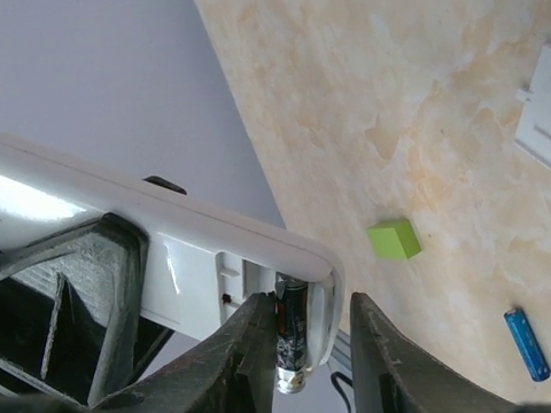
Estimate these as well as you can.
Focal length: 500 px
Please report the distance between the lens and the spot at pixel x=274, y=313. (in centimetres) Looks like 13.9 centimetres.
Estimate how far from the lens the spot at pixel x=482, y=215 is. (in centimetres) That's 26.5 centimetres.
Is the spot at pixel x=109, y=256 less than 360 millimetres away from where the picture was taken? yes
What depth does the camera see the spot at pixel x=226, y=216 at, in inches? Looks like 5.7 inches.
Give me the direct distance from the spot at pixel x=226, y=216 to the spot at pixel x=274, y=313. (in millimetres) I'd say 31 millimetres.
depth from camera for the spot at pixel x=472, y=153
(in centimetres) Around 25.3 centimetres.
